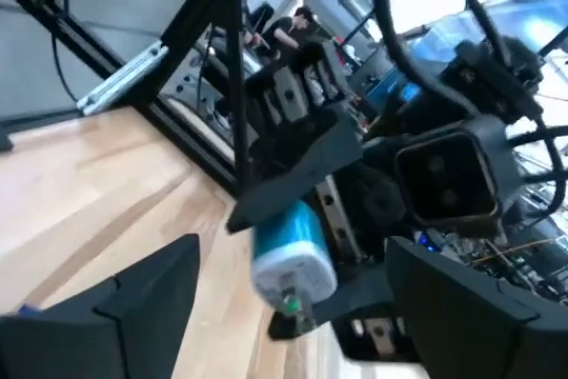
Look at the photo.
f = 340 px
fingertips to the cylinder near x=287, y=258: 2 centimeters.
